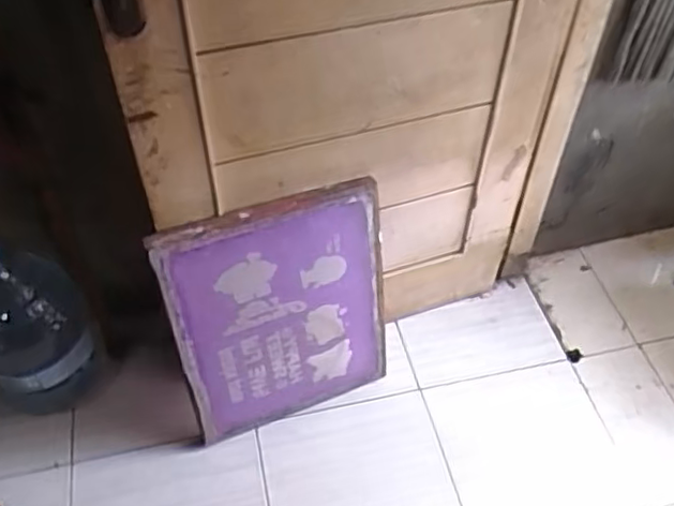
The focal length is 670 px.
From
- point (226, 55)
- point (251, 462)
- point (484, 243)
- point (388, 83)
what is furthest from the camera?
point (484, 243)

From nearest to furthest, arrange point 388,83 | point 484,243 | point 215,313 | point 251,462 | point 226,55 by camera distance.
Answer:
1. point 226,55
2. point 388,83
3. point 215,313
4. point 251,462
5. point 484,243

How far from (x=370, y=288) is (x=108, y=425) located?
2.217 ft

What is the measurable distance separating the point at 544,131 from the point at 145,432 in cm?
111.4

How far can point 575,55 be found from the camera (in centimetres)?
128.3

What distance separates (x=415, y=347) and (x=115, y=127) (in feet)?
3.052

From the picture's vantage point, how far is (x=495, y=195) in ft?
4.999

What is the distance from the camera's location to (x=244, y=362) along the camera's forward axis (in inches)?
56.23

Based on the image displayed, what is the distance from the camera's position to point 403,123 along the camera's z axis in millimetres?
1258

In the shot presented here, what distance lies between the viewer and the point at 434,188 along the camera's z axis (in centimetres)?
142.3

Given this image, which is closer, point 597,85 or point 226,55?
point 226,55

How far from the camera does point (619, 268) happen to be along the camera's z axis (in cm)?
187.7

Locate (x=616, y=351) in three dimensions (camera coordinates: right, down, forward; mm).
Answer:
(729, 256, 1718)

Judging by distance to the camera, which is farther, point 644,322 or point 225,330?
point 644,322

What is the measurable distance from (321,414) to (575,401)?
62.0 cm

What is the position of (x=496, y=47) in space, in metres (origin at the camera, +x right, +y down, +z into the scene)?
(0.285, -0.366, 1.187)

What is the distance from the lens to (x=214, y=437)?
5.032 feet

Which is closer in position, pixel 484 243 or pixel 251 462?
pixel 251 462

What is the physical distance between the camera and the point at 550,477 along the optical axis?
151.3 centimetres

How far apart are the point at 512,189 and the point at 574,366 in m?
0.505

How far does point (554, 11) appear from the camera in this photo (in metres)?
1.154

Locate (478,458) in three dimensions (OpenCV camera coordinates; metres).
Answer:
(0.327, 0.475, 1.542)

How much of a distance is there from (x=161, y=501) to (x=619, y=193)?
4.507 ft
